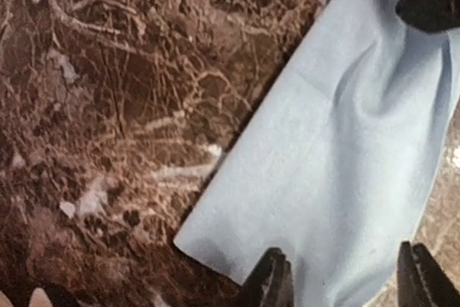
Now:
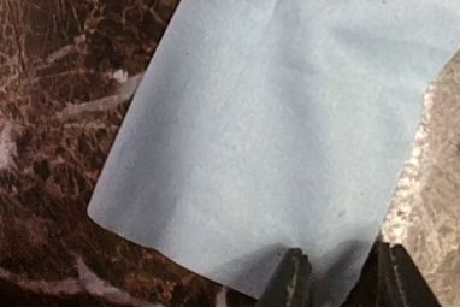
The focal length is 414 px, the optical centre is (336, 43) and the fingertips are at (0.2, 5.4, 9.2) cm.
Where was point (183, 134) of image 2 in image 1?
[263, 188]
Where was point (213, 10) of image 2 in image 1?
[297, 96]
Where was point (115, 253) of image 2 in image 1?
[192, 291]
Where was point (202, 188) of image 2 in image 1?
[272, 230]
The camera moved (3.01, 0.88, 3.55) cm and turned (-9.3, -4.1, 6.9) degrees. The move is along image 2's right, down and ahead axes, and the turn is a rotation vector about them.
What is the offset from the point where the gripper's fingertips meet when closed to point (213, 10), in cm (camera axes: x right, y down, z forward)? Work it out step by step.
Match in image 1: (297, 96)
Lens distortion: small
With the camera's turn undone = (297, 96) rotated by (9.3, 4.1, -6.9) degrees = (329, 31)
Disparity in x = 329 - 213 = 116 px
Pixels from centre = 329 - 336 = -7 px
Depth = (focal length * move right - pixels from centre * move ahead) / disparity = (414 * 3.01 - (-7) * 3.55) / 116 = (1246.14 - (-24.85)) / 116 = 1270.99 / 116 = 11.0 cm
Right of the camera = (x - centre x) * depth / focal length = (213 - 336) * 11.0 / 414 = -3.3 cm
Down from the camera = (y - centre y) * depth / focal length = (10 - 43) * 11.0 / 414 = -0.9 cm
From the fingertips = (right, down, depth) - fingertips = (-3.3, -0.9, 11.0) - (0.2, 5.4, 9.2) = (-3.5, -6.3, 1.8) cm
Would closing now pinch that exact spot? no
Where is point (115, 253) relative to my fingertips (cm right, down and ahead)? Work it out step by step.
Match in image 1: (192, 291)
Lens distortion: too large to triangulate
Depth: about 8.9 cm
Right of the camera: about -5.9 cm
Down from the camera: about 5.6 cm
From the fingertips = (right, down, depth) - fingertips = (-5.9, 5.6, 8.9) - (0.2, 5.4, 9.2) = (-6.1, 0.2, -0.3) cm
Would closing now pinch that exact spot? no
